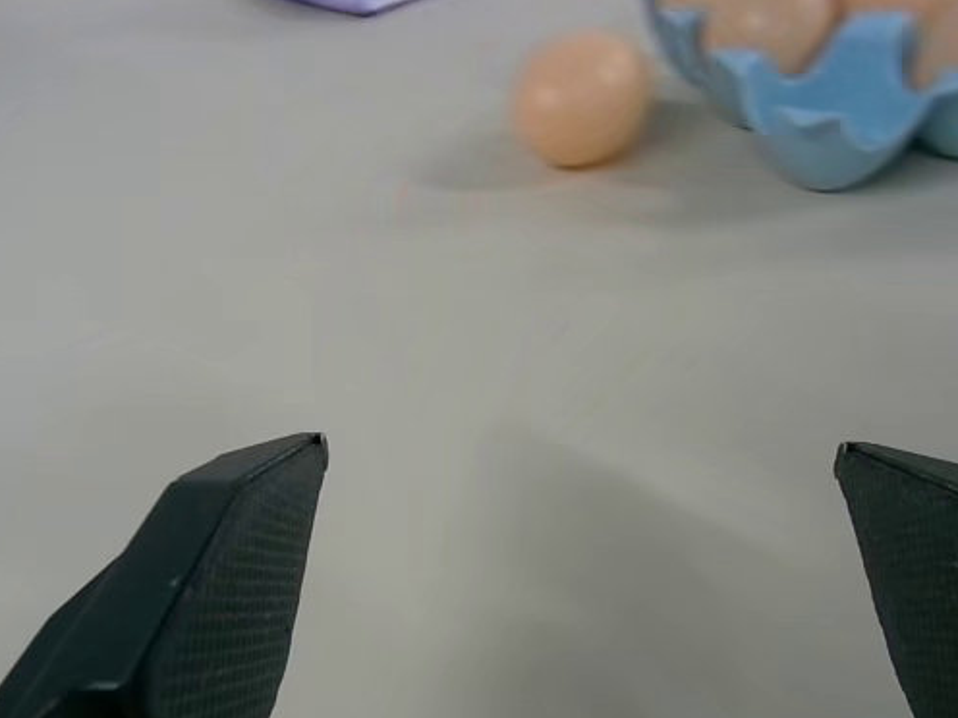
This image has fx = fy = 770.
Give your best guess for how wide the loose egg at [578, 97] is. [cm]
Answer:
Roughly 4.6 cm.
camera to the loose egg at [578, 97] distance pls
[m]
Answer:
Around 0.230 m.
